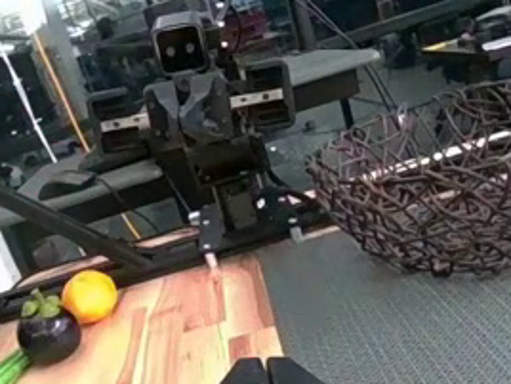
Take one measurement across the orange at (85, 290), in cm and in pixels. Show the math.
Physical size ≈ 5.5 cm
Edges: (74, 277), (107, 314)
Apparent size = √((107 - 74)² + (314 - 277)²) = 50 px
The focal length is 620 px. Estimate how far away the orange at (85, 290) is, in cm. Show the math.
Distance = focal length × physical size / apparent size = 620 × 5.5 / 50 = 68.2 cm
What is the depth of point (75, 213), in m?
1.13
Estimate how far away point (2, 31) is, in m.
3.58
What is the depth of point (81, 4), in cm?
355.9
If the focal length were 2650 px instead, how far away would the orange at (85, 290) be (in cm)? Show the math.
Distance = focal length × physical size / apparent size = 2650 × 5.5 / 50 = 291.5 cm
